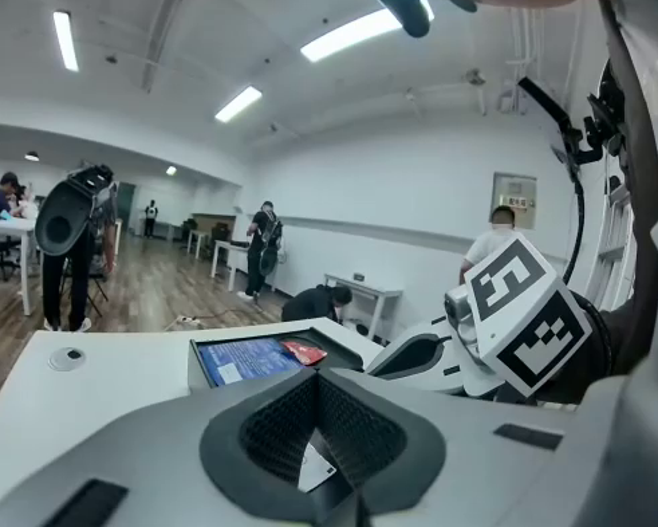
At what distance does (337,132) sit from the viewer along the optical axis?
2.96 m

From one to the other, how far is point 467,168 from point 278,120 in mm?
3086

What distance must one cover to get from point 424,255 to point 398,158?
1.26 m

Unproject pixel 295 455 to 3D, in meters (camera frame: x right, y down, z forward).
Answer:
(-0.015, 0.096, 0.077)

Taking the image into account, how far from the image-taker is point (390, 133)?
2.43 meters

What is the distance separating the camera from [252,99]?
86.08 inches

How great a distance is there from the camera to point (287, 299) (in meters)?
3.42

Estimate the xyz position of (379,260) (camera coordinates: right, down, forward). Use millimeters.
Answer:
(643, -35, 2528)

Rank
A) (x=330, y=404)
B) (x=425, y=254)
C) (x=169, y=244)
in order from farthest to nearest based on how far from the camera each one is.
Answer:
(x=169, y=244) > (x=425, y=254) > (x=330, y=404)

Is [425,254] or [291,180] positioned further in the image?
[291,180]

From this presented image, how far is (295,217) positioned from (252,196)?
5.102 ft

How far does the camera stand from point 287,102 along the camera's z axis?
8.820 ft

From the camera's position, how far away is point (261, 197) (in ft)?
13.24

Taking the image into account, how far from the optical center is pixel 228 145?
12.139ft

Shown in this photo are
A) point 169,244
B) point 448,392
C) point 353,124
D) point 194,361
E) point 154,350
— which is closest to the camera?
point 448,392

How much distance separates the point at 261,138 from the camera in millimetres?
3748

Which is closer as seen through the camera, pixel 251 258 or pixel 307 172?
pixel 251 258

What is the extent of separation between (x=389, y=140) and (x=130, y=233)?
6.38 metres

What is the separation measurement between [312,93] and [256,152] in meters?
2.29

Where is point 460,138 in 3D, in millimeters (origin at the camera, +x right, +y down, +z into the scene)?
(1524, -1430, 1927)

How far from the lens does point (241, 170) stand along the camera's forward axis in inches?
161.84

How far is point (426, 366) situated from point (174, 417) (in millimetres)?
175

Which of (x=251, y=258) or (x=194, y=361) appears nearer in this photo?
(x=194, y=361)
